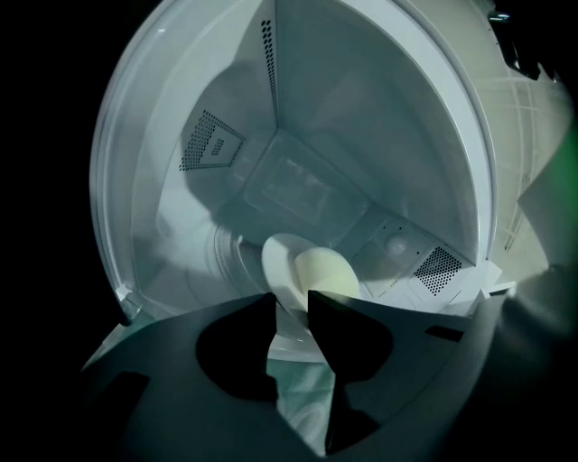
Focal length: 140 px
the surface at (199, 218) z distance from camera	144 millimetres.
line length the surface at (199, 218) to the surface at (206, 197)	33 millimetres.
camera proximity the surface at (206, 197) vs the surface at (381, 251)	The surface at (206, 197).
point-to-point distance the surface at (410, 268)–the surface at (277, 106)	292 millimetres.
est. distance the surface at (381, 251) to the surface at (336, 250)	134 millimetres.
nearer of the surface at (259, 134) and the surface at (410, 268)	The surface at (410, 268).
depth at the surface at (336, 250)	354 millimetres.
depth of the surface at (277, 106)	133 millimetres.
